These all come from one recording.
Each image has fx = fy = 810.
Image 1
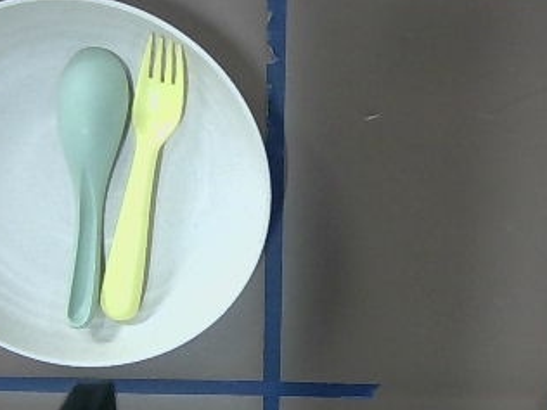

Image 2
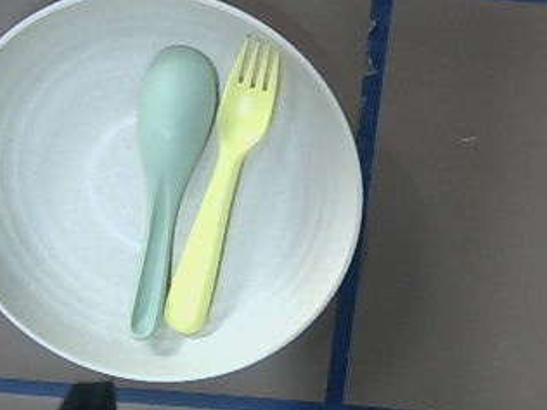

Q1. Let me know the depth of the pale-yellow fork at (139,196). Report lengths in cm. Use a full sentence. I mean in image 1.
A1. The distance between the lens and the pale-yellow fork at (139,196) is 42.7 cm.

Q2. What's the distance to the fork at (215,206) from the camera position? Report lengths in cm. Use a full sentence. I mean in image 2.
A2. Relative to the camera, the fork at (215,206) sits at a depth of 40.1 cm.

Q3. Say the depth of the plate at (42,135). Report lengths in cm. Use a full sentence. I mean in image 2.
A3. Looking through the camera, the plate at (42,135) is about 40.0 cm away.

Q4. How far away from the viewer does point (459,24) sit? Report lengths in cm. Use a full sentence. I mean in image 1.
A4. The range from the camera to point (459,24) is 40.8 cm.

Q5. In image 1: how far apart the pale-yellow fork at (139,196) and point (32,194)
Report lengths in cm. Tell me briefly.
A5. Straight-line distance, the pale-yellow fork at (139,196) to point (32,194): 6.2 cm.

